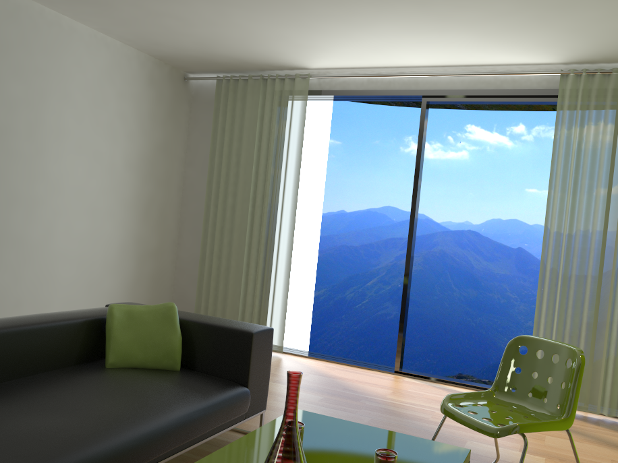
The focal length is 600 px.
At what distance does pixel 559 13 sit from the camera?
3649 millimetres

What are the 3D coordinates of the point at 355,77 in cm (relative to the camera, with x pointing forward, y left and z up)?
(530, -41, 136)

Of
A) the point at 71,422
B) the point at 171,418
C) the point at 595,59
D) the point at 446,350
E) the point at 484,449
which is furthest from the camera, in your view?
the point at 446,350

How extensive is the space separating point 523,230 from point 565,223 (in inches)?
251

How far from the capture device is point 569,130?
4.58 meters

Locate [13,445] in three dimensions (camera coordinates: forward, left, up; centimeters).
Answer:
(199, 99, -72)

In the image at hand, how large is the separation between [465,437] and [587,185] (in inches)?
84.3

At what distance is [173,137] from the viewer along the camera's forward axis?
597 cm

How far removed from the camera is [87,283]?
5.08 m

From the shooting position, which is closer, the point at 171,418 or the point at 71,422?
the point at 71,422

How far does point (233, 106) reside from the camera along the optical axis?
5.83 m

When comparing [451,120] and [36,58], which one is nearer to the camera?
[36,58]

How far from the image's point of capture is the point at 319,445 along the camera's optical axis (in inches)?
91.5

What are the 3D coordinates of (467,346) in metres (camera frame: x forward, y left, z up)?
(10.95, -2.91, -2.12)

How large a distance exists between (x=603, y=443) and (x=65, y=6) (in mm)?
4792

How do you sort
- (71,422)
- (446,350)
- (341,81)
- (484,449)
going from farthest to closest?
(446,350)
(341,81)
(484,449)
(71,422)

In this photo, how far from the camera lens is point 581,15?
3.64 metres

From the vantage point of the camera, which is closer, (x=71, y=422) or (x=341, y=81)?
(x=71, y=422)

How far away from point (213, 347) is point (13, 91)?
8.21 feet

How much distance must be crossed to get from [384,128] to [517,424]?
9.32 metres

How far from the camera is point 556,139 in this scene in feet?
15.2

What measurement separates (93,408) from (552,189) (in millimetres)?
3693

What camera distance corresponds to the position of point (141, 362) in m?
3.09
